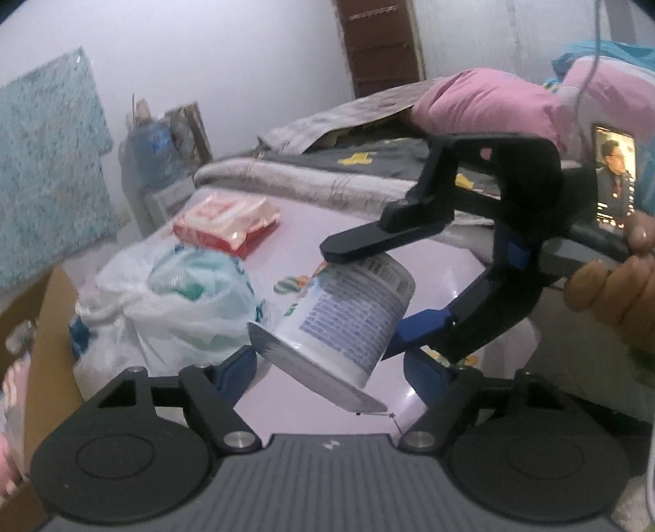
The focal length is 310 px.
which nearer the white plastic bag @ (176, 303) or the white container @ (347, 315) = The white container
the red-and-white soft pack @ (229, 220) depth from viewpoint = 17 inches
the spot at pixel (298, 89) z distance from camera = 85 inches
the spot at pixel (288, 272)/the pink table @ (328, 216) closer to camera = The spot at pixel (288, 272)
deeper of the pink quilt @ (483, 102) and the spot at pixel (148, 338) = The pink quilt @ (483, 102)
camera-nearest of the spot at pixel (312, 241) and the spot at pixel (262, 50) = The spot at pixel (312, 241)
